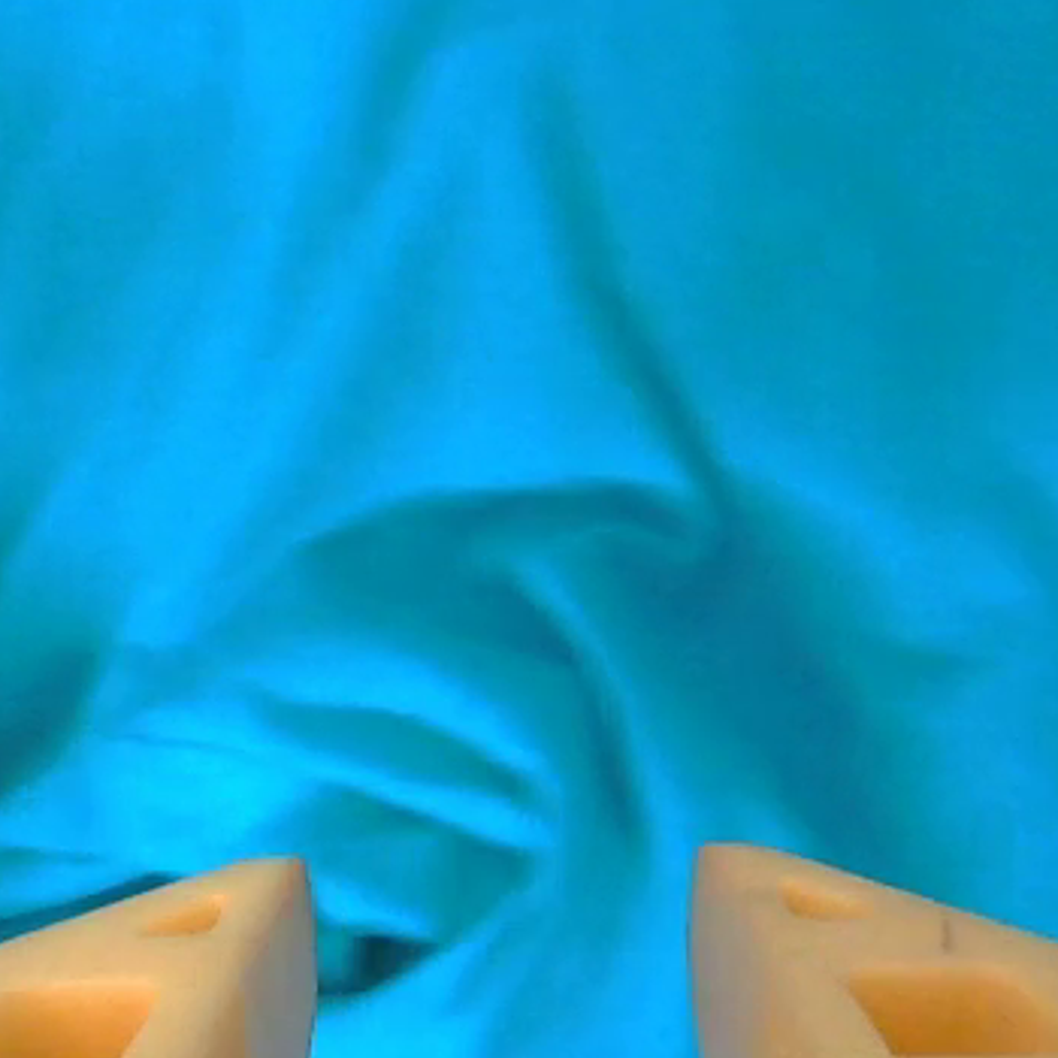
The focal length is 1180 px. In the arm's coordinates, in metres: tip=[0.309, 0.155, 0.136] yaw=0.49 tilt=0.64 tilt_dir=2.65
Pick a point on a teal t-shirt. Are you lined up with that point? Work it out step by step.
Teal t-shirt: at (482, 324)
Where the gripper would land if lowered straight down: (766, 708)
Offset right in the picture ≈ -0.050 m
Offset up in the picture ≈ 0.070 m
Picture right, in the arm's axes = (cos(yaw), sin(yaw)) = (cos(0.49), sin(0.49)) = (0.882, 0.471)
Picture up, in the arm's axes = (-sin(yaw), cos(yaw)) = (-0.471, 0.882)
Move = offset right · picture right + offset up · picture up = -0.050 · (0.882, 0.471) + 0.070 · (-0.471, 0.882) = (-0.077, 0.038) m
Target = tip + move = (0.309, 0.155) + (-0.077, 0.038) = (0.232, 0.193) m
Length of the move = √((-0.077)² + 0.038²) = 0.086 m
Lined up (within 0.02 m)? 0.086 ≥ 0.02, so no
